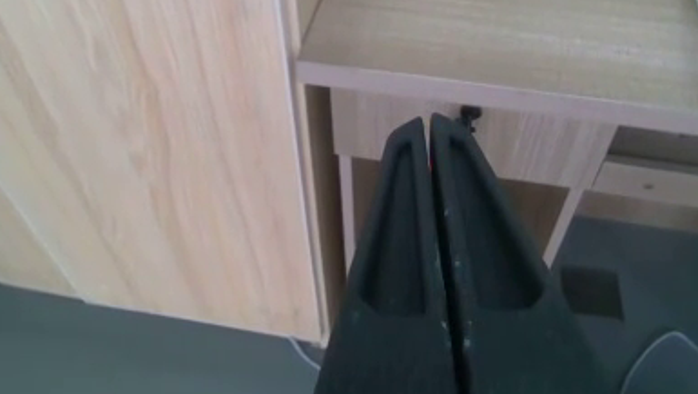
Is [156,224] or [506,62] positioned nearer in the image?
[506,62]

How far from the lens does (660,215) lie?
1126 millimetres

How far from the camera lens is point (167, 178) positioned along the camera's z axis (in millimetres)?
690

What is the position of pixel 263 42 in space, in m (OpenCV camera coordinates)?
(-0.075, -0.136, 0.518)

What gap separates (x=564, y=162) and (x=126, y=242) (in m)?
0.574

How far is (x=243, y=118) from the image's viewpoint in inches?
23.39

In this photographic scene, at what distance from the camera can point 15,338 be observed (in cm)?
105.1

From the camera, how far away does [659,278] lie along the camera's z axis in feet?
3.551

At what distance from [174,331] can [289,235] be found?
43.2 centimetres

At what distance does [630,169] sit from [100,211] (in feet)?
2.065

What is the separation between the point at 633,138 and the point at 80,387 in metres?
0.919

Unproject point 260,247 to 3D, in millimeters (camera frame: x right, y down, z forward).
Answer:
(-114, 65, 773)

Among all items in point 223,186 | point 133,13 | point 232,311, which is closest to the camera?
point 133,13

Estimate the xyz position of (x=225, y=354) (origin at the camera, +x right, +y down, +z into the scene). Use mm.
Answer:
(-209, 268, 1031)

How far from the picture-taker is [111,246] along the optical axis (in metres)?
0.828

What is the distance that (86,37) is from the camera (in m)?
0.546

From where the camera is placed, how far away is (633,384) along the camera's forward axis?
3.226ft

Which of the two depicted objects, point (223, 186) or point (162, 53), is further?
point (223, 186)

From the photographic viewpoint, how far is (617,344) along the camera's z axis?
3.344 feet

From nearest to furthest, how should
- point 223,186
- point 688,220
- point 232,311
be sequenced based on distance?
1. point 223,186
2. point 232,311
3. point 688,220

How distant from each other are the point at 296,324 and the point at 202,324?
0.754 ft

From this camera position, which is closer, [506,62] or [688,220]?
[506,62]

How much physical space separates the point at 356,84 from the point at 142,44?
0.657 feet
